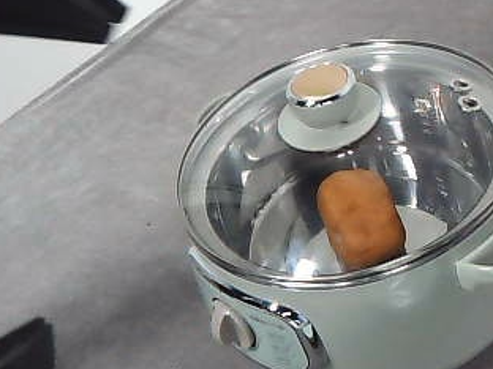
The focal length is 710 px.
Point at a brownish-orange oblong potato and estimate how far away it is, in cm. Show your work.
Position in the image: (356, 205)
Opposite edges: (328, 228), (394, 205)
Span in the image = √((394 − 328)² + (228 − 205)²) = 70 px
Real span ≈ 4.9 cm
Distance = focal length × real span / span in the image = 710 × 4.9 / 70 = 49.7 cm
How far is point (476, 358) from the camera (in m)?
0.499
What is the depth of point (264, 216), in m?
0.565
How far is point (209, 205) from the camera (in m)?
0.511
